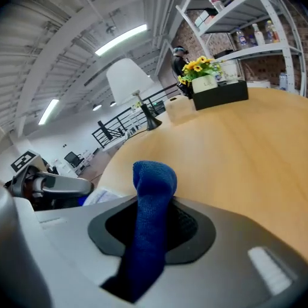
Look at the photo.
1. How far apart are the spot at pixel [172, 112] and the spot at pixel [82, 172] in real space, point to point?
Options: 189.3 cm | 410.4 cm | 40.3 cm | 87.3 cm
410.4 cm
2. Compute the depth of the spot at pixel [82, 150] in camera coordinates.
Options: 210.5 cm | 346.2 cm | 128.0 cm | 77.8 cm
346.2 cm
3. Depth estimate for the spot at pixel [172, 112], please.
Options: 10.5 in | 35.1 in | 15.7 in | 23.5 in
15.7 in
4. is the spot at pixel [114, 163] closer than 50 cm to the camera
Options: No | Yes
Yes
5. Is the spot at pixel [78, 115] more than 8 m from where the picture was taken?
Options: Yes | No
No
